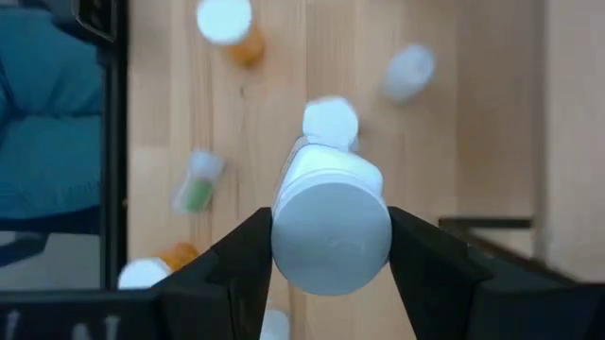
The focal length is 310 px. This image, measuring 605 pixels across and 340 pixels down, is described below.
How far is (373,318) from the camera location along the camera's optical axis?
293 millimetres

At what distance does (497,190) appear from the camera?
281 millimetres

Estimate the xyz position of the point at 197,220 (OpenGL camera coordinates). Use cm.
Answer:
(-10.7, -5.1, -31.3)

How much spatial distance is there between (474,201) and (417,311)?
0.238m

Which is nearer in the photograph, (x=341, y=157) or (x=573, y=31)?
(x=341, y=157)

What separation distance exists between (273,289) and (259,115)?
0.567 ft

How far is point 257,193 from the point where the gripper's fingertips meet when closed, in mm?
204

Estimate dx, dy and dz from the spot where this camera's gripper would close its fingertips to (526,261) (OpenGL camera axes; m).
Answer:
(0.107, -0.029, -0.051)

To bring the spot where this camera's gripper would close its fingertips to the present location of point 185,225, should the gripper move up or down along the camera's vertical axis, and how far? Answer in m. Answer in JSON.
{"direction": "down", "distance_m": 0.038}

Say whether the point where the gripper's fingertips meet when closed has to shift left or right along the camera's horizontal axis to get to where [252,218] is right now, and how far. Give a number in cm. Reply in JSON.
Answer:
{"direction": "left", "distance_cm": 2.5}

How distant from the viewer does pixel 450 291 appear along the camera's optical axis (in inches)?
2.67

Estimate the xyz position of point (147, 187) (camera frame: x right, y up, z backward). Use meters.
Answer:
(-0.160, -0.018, -0.319)

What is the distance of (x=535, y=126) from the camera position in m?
0.278

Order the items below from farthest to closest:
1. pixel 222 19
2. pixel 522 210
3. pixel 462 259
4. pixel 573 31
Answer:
1. pixel 522 210
2. pixel 222 19
3. pixel 573 31
4. pixel 462 259

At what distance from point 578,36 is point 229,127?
0.861 ft

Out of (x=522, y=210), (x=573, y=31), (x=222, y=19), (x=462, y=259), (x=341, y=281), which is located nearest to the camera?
(x=462, y=259)

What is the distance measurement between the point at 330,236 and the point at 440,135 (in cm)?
23.3

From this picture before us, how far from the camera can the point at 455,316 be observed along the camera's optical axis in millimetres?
66

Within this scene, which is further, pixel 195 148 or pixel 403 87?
pixel 195 148

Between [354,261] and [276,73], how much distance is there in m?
0.246

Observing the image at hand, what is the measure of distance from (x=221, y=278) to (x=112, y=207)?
31.8cm

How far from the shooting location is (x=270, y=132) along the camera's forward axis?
1.000 ft

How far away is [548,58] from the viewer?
14.2 cm

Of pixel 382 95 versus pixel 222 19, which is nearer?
pixel 222 19

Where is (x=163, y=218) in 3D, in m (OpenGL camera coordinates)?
(-0.143, -0.050, -0.317)

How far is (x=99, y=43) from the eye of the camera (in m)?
0.304

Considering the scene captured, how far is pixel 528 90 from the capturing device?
0.279m
